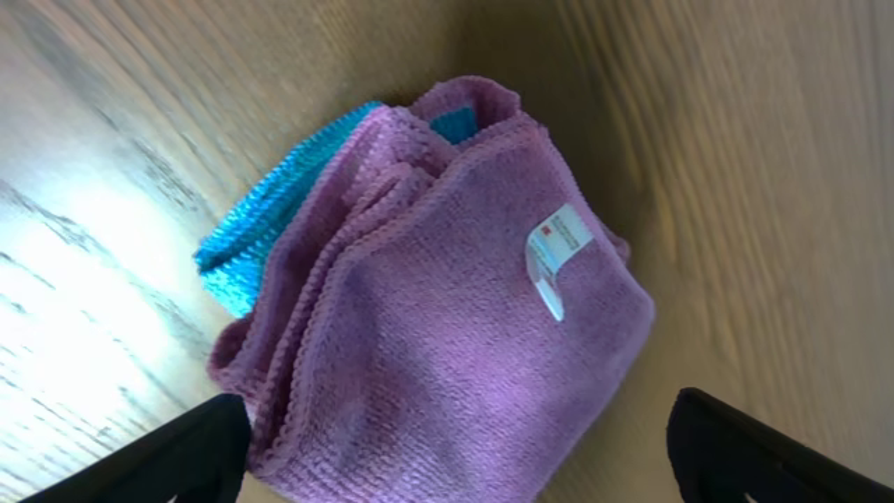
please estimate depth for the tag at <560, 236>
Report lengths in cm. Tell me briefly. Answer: It's roughly 15.8 centimeters from the lens.
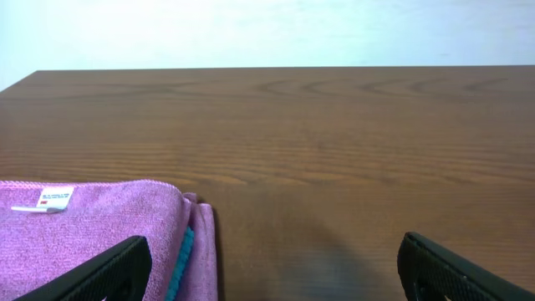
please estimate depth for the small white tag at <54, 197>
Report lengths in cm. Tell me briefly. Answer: It's roughly 20.0 centimeters from the lens.
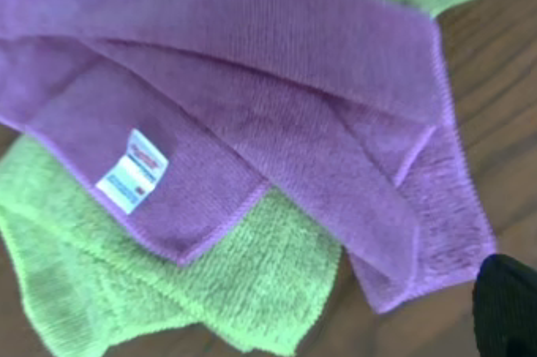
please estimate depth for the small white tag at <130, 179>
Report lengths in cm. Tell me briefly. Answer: It's roughly 22.7 centimeters from the lens.
